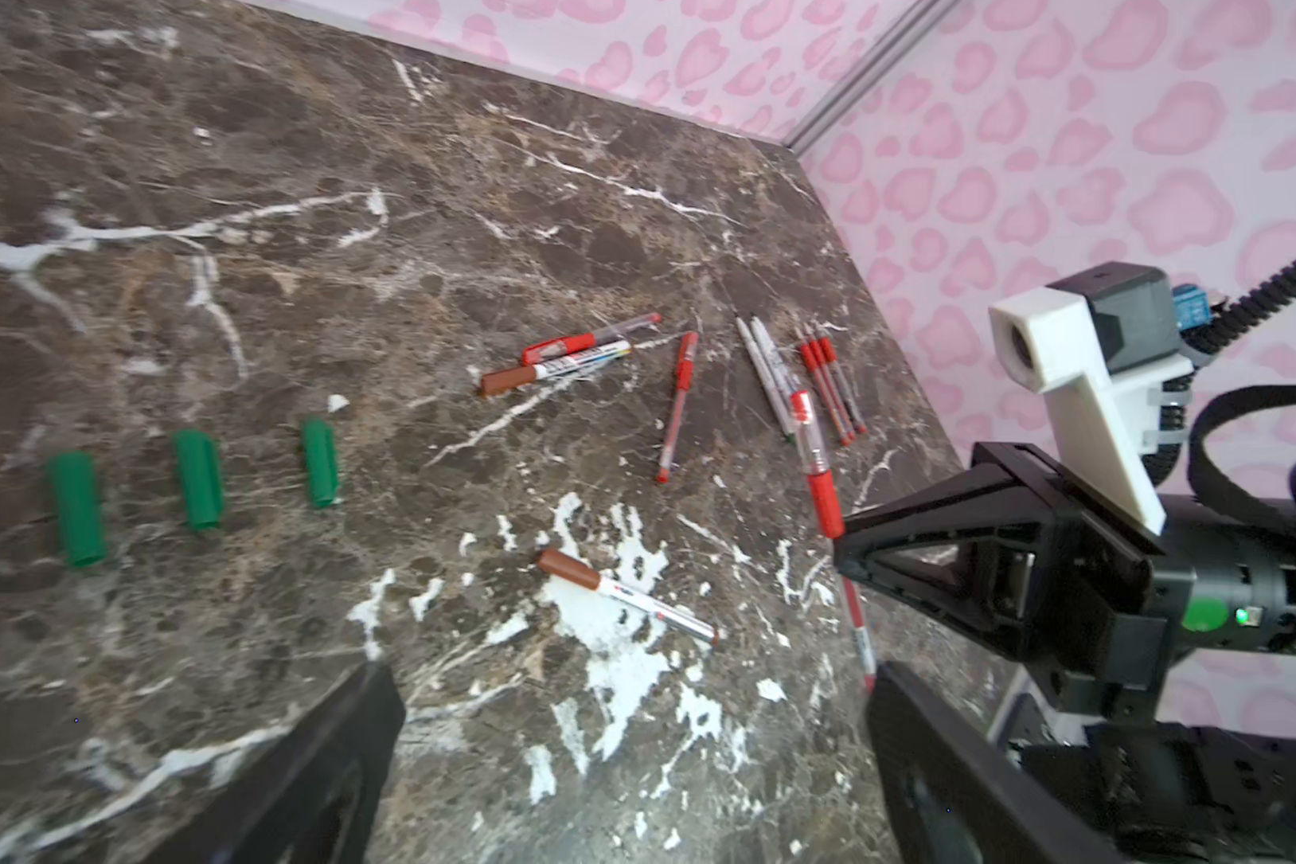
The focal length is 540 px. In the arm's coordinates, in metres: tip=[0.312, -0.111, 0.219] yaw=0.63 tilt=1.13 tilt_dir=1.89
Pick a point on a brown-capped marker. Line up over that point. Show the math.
Brown-capped marker: at (625, 596)
Spot straight below the gripper: (364, 733)
Offset right in the picture ≈ 0.134 m
Offset up in the picture ≈ 0.069 m
Picture right, in the arm's axes = (cos(yaw), sin(yaw)) = (cos(0.63), sin(0.63)) = (0.808, 0.589)
Picture up, in the arm's axes = (-sin(yaw), cos(yaw)) = (-0.589, 0.808)
Move = offset right × picture right + offset up × picture up = 0.134 × (0.808, 0.589) + 0.069 × (-0.589, 0.808) = (0.068, 0.135) m
New position = tip + move = (0.312, -0.111) + (0.068, 0.135) = (0.380, 0.024) m
Distance to move = √(0.068² + 0.135²) = 0.151 m
Lined up before moving (within 0.02 m)? 0.151 ≥ 0.02, so no
